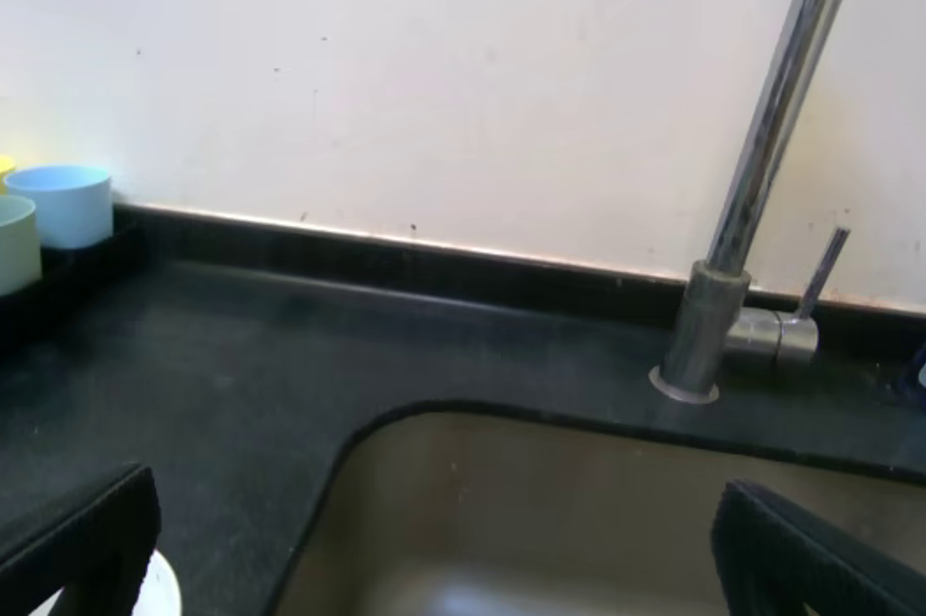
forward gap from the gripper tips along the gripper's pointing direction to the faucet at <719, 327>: 10.0 inches
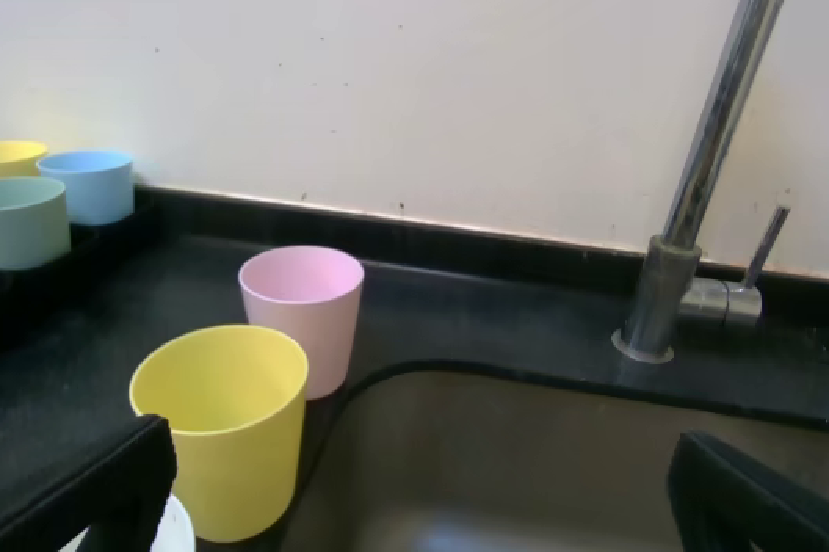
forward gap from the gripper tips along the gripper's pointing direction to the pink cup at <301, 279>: 9.2 inches
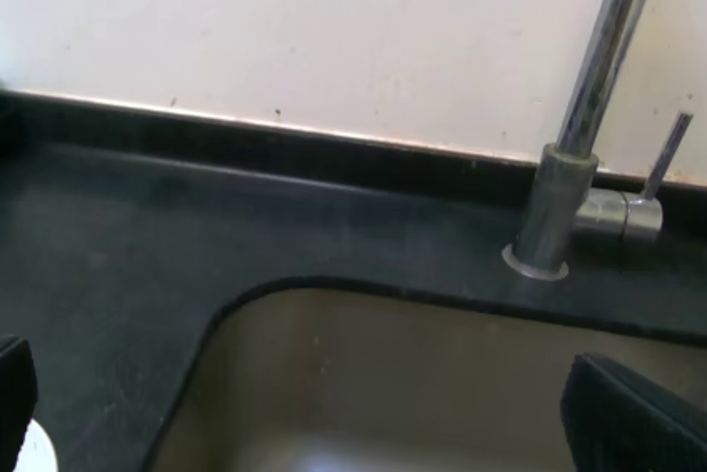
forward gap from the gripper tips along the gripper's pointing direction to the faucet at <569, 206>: 10.0 inches
